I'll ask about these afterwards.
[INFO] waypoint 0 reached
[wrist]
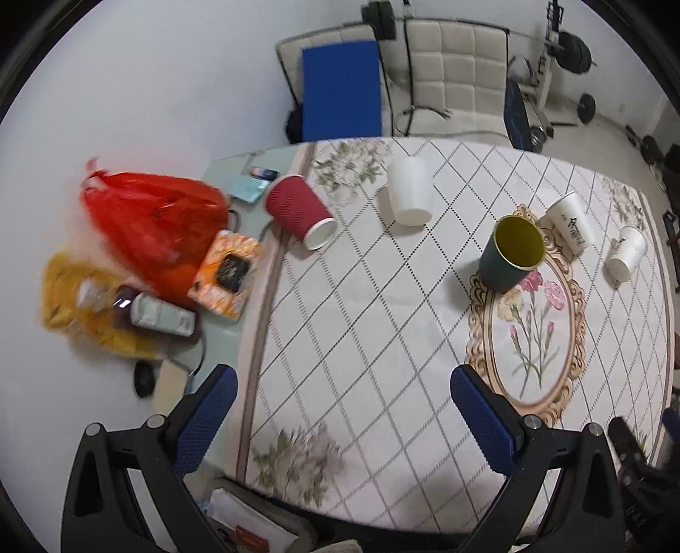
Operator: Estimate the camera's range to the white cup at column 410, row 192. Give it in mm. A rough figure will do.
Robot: 371
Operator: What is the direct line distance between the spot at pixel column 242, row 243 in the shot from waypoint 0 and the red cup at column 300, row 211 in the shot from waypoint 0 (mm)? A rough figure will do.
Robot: 114
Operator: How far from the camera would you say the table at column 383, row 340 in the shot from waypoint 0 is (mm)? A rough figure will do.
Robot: 365
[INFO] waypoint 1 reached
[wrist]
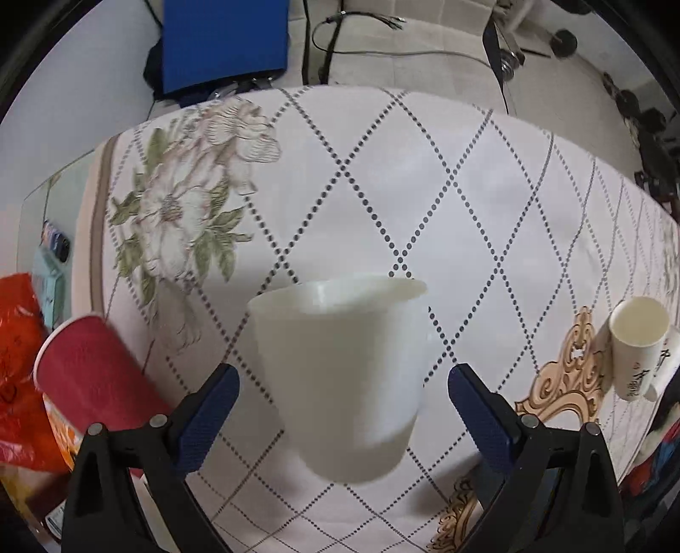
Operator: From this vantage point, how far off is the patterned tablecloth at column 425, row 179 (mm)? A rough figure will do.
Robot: 138
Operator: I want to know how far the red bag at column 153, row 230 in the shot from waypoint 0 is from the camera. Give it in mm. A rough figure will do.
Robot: 370
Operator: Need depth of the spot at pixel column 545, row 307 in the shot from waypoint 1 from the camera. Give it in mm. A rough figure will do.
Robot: 145
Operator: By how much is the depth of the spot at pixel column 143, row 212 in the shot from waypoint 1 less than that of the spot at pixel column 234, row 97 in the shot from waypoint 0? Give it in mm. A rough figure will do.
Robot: 501
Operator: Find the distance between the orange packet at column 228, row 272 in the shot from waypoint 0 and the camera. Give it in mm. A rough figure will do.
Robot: 401
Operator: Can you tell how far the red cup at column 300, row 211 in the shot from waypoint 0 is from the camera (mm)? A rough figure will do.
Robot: 389
